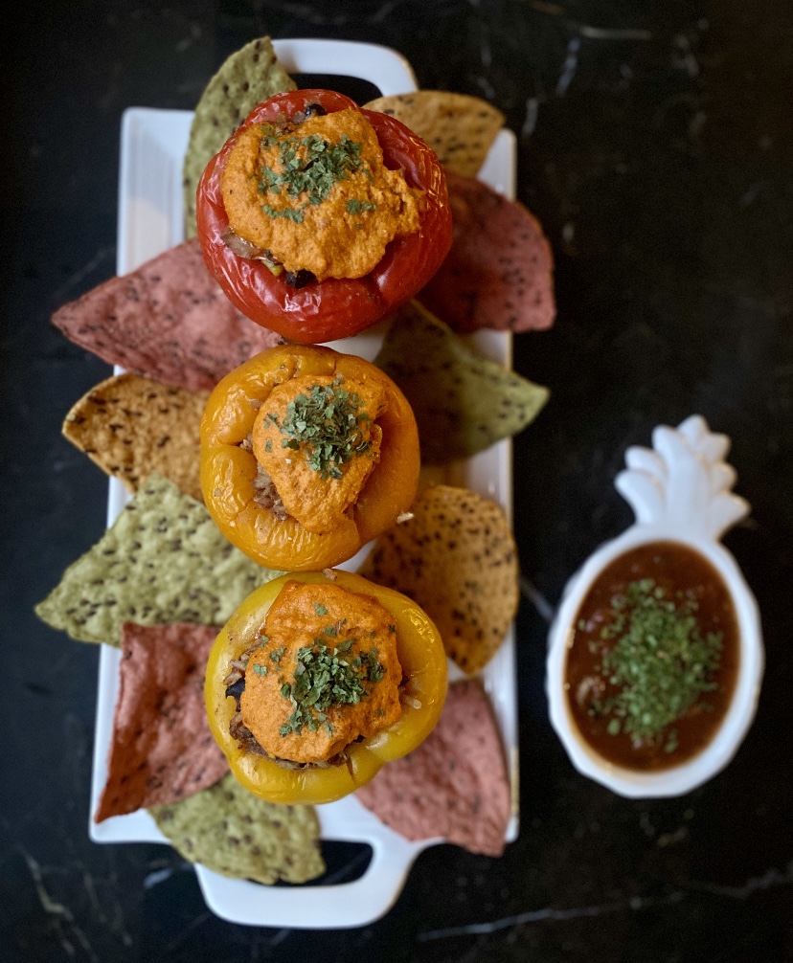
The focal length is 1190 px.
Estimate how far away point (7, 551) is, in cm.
50.1
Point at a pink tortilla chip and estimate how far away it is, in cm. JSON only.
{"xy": [166, 322], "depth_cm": 45.3}
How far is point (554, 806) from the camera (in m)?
0.524
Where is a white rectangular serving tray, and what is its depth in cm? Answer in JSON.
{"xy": [480, 471], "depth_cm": 48.7}
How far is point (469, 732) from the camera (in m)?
0.483
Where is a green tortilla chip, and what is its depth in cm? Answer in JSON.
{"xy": [153, 571], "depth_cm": 45.3}
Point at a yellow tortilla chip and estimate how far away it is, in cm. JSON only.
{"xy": [453, 570], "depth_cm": 47.1}
